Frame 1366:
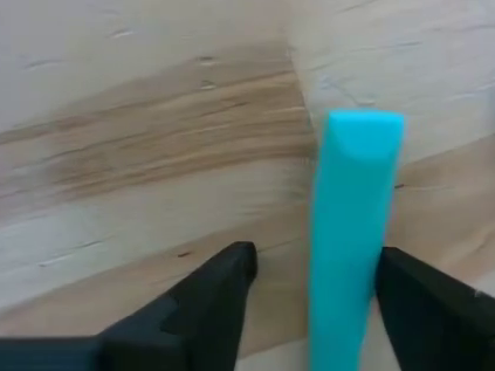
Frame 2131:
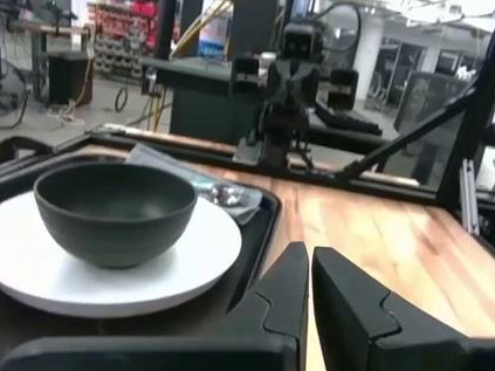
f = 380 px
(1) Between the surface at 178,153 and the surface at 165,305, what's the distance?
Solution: 24 inches.
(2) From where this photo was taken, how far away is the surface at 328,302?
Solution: 3 inches.
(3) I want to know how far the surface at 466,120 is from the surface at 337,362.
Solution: 36 inches.
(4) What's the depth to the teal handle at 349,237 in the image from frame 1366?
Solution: 4 inches.
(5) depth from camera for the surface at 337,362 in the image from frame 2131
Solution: 3 inches.
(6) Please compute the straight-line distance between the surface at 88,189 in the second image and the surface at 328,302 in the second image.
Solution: 17 inches.
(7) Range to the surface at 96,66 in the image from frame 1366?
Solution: 4 inches.
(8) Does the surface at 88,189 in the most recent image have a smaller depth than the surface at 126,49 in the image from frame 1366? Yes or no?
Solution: No.
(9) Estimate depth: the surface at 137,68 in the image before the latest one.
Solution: 4 inches.
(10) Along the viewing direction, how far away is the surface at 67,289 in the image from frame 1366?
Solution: 5 inches.
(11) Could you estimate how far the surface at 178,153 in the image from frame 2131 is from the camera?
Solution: 36 inches.
